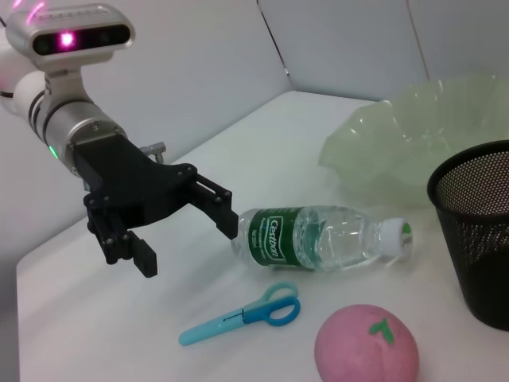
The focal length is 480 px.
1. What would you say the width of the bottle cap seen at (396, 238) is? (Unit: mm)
Probably around 27mm.
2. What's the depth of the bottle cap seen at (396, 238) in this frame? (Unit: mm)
Maybe 400mm.
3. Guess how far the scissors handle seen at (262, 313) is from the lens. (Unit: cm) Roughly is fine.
The camera is 44cm from the scissors handle seen at (262, 313).
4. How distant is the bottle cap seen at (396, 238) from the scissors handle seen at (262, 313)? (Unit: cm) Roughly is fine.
~14cm
